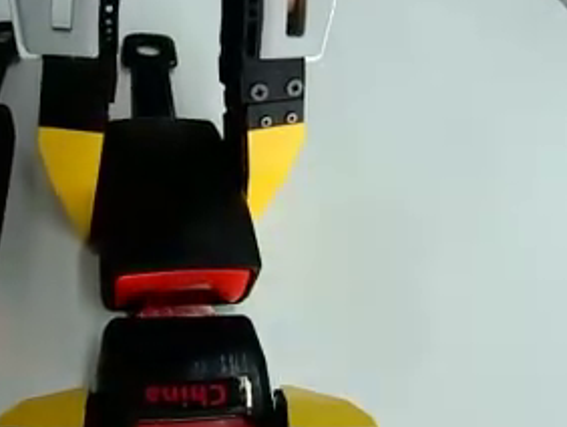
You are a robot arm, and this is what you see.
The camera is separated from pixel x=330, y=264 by 17.7 cm.
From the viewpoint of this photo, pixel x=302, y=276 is 16.9 cm away.
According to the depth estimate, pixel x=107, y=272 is 11.6 cm from the camera.
